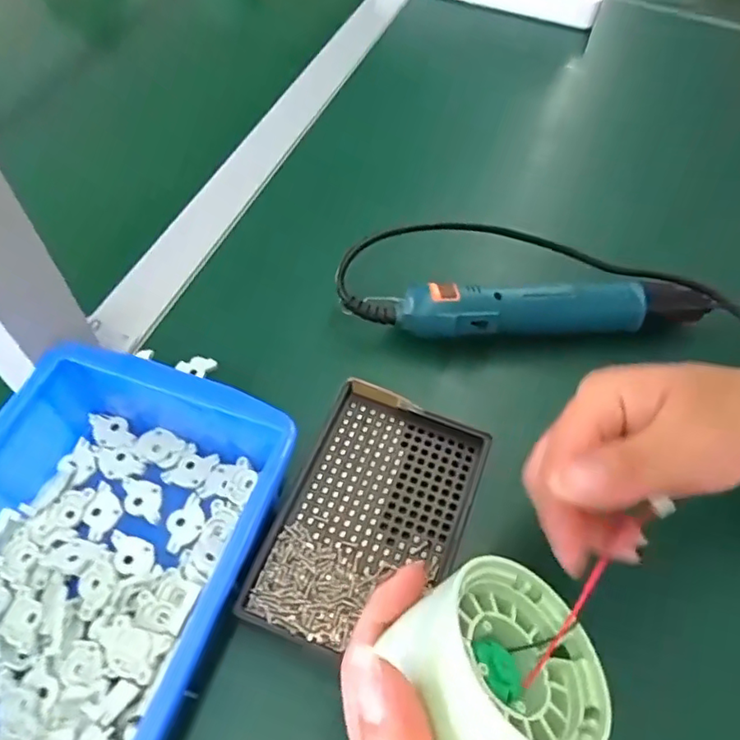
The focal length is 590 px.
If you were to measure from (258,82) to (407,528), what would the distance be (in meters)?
0.737

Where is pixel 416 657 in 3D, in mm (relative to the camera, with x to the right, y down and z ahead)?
(14, 87, 177)

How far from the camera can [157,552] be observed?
299 mm

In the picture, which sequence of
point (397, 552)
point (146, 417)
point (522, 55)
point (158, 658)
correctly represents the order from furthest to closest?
point (522, 55), point (146, 417), point (397, 552), point (158, 658)

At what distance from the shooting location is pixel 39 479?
1.014 ft

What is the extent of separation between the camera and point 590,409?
23.8 cm

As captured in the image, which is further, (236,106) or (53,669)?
(236,106)

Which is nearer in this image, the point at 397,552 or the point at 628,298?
the point at 397,552

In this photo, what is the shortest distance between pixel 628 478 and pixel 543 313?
18.2cm

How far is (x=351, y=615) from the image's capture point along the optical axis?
276 millimetres

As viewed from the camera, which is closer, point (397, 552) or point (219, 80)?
point (397, 552)

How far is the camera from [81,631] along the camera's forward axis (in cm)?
27.2

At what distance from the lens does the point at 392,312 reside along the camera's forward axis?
14.66 inches

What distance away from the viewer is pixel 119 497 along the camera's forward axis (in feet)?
1.024

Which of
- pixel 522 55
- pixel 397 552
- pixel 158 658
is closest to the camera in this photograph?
pixel 158 658

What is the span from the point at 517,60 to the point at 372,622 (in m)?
0.644

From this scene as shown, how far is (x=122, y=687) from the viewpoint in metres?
0.245

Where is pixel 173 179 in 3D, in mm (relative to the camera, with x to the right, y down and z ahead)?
(-344, -332, 1026)

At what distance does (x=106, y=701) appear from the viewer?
0.242m

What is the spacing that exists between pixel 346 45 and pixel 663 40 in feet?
1.199

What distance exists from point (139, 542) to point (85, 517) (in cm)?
3.3

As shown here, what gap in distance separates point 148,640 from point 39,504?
0.100m

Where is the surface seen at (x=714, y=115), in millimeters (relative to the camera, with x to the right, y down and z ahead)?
(406, -299, 691)
